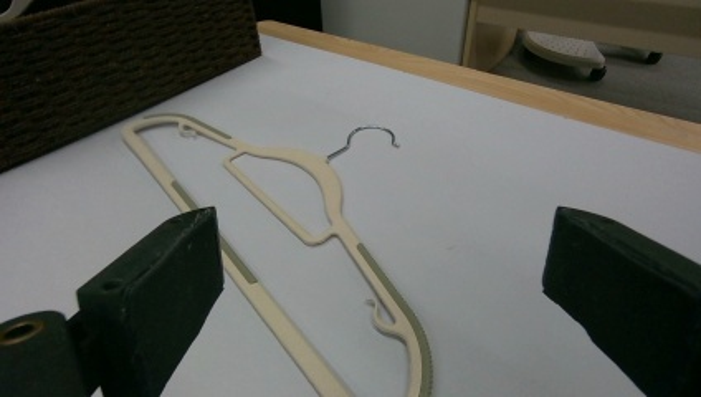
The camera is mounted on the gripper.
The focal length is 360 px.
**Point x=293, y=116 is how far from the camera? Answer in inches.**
about 16.0 inches

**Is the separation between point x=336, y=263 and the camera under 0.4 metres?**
yes

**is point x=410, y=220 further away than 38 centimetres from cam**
no

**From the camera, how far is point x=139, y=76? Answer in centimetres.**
about 41.6 centimetres

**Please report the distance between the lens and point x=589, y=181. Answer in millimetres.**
about 301 millimetres

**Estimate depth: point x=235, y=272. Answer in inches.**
about 10.2 inches

